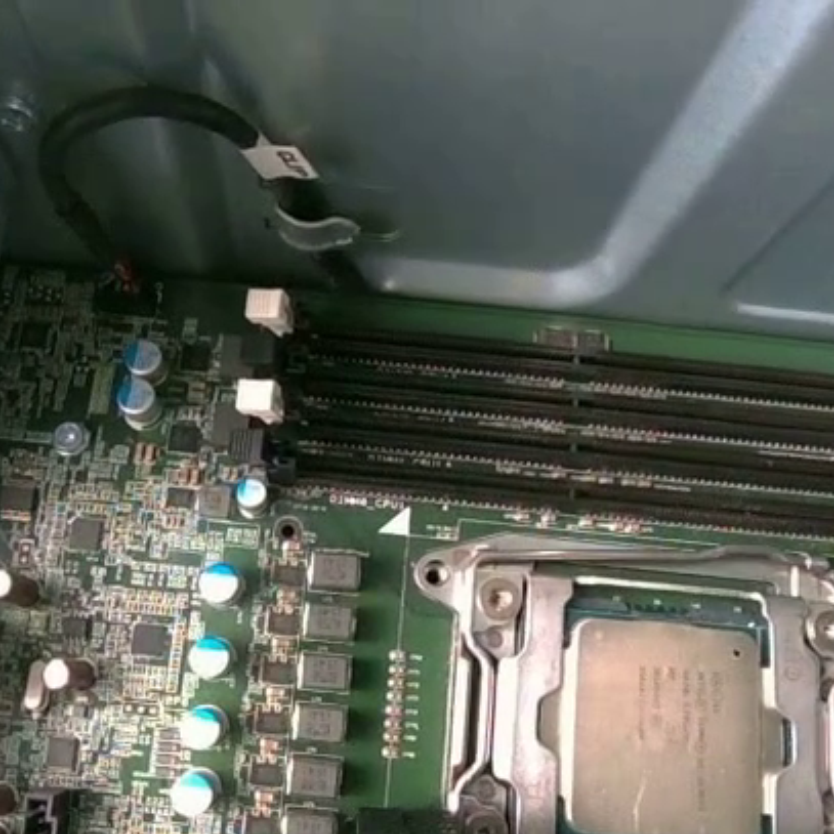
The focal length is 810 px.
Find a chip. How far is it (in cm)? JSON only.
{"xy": [306, 828], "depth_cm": 15.5}
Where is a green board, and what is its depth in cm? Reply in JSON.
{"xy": [54, 326], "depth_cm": 18.3}
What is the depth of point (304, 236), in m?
0.166
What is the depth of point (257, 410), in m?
0.162
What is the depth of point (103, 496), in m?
0.175
